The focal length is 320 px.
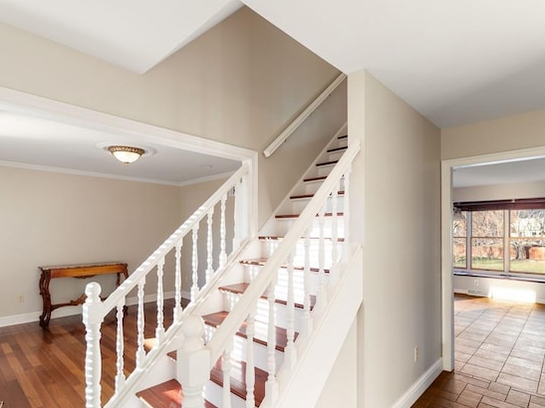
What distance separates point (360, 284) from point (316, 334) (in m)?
0.46

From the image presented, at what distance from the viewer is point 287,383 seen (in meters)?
1.47

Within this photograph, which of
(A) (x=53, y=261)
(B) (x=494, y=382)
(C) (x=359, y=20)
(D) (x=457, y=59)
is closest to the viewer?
(C) (x=359, y=20)

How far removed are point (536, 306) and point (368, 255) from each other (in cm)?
595

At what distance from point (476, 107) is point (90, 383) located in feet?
11.0

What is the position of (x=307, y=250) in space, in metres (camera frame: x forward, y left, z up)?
(1.70, -0.19, -0.25)

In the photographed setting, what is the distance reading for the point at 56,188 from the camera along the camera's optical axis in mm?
5029

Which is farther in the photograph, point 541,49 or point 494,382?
point 494,382

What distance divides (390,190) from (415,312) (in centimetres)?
109

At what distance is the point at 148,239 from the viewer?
19.9 ft

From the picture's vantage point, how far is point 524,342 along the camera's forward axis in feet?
12.9

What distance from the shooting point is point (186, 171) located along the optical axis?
538cm

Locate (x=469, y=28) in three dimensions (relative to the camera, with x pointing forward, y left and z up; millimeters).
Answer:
(1561, -965, 861)

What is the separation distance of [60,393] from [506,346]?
4.73 m

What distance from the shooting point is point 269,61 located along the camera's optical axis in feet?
10.5

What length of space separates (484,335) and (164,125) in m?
4.64

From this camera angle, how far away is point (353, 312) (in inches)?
74.1

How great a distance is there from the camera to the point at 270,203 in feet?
9.91

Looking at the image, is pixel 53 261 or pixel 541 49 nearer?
pixel 541 49

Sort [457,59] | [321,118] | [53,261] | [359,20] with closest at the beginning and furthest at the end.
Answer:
1. [359,20]
2. [457,59]
3. [321,118]
4. [53,261]

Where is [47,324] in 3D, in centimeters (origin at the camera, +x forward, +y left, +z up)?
(455, 328, -176)

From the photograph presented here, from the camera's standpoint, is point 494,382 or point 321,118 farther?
point 321,118

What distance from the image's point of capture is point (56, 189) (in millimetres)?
5029
